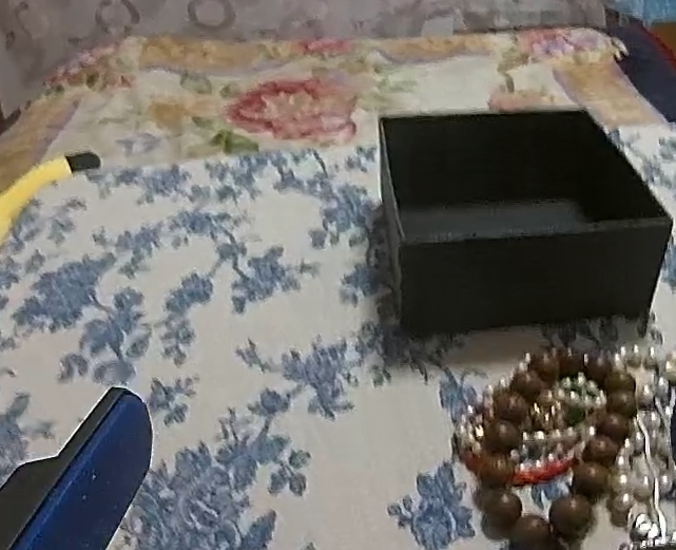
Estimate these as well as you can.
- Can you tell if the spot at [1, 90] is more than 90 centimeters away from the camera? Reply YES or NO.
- YES
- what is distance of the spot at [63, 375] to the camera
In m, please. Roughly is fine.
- 0.30 meters
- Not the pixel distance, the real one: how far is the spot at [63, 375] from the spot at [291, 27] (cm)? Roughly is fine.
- 203 centimeters
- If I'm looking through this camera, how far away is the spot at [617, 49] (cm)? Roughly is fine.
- 135 centimeters
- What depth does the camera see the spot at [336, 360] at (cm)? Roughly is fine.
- 30 centimeters
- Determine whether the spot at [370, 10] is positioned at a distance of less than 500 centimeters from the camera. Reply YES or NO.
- YES
